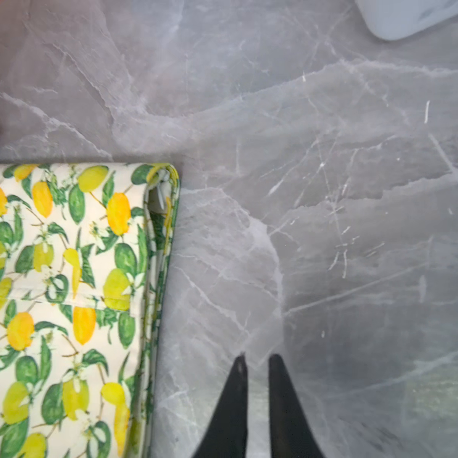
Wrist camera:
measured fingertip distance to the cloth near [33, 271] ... 7 inches
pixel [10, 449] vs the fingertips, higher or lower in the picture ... lower
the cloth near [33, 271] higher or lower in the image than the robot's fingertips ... higher
